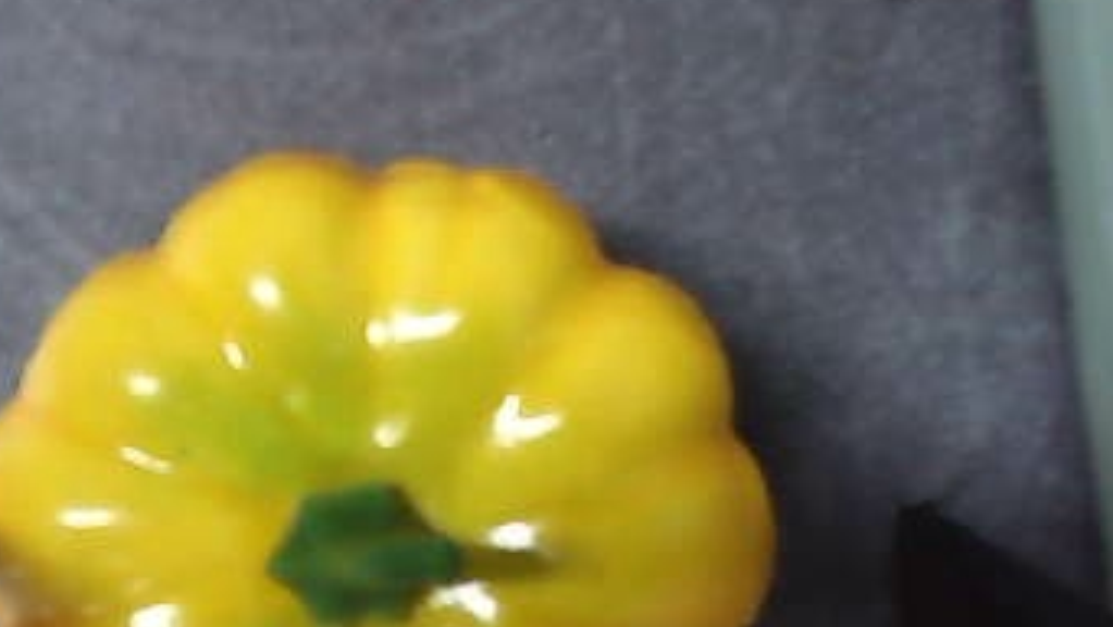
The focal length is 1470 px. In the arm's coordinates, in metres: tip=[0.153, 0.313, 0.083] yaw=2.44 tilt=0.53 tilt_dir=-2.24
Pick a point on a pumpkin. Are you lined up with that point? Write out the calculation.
Pumpkin: at (370, 556)
Spot straight below the gripper: (406, 556)
Error right in the picture ≈ -0.004 m
Error up in the picture ≈ 0.000 m
Picture right, in the arm's axes = (cos(yaw), sin(yaw)) = (cos(2.44), sin(2.44)) = (-0.764, 0.645)
Picture up, in the arm's axes = (-sin(yaw), cos(yaw)) = (-0.645, -0.764)
Move = error right · picture right + error up · picture up = -0.004 · (-0.764, 0.645) + 0.000 · (-0.645, -0.764) = (0.003, -0.003) m
New position = tip + move = (0.153, 0.313) + (0.003, -0.003) = (0.156, 0.310) m
Distance to move = √(0.003² + (-0.003)²) = 0.004 m
Lined up (within 0.02 m)? 0.004 < 0.02, so yes
